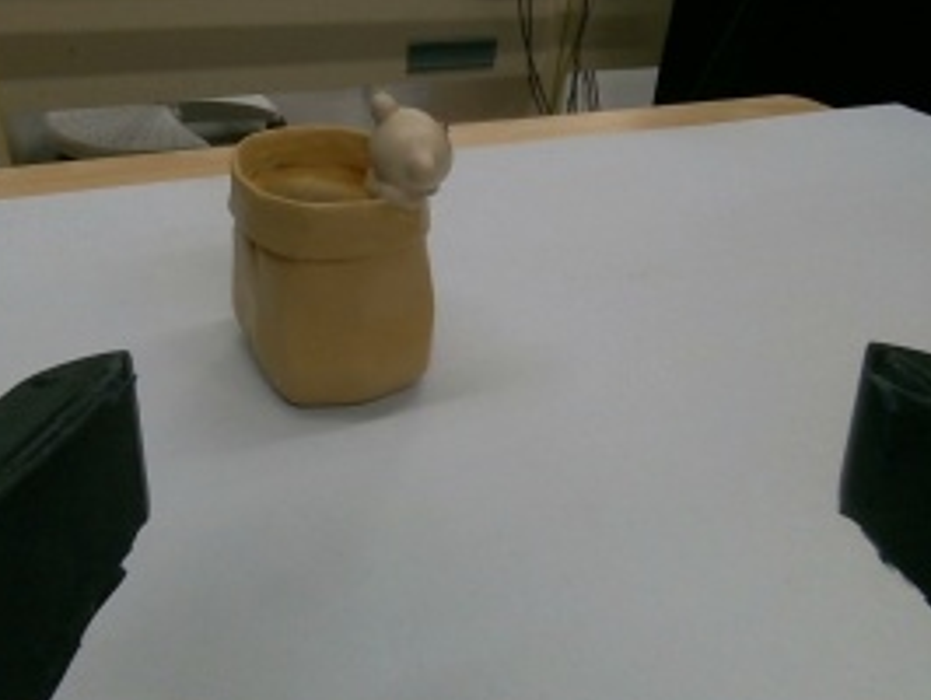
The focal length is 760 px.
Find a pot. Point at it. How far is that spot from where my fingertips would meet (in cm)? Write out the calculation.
Where the fingertips would meet: at (478, 383), depth ≈ 11.4 cm
Pot: at (337, 264), depth ≈ 24.8 cm
Ahead = object depth - fingertip depth = 24.8 - 11.4 = 13.4 cm
Right of the fingertips ≈ -3.4 cm
Down from the fingertips ≈ -3.0 cm
Straight-line distance = √(ahead² + right² + down²) = √(13.4² + (-3.4)² + (-3.0)²) = 14.1 cm
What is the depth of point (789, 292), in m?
0.371
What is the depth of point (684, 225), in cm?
42.6
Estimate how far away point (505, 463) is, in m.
0.260
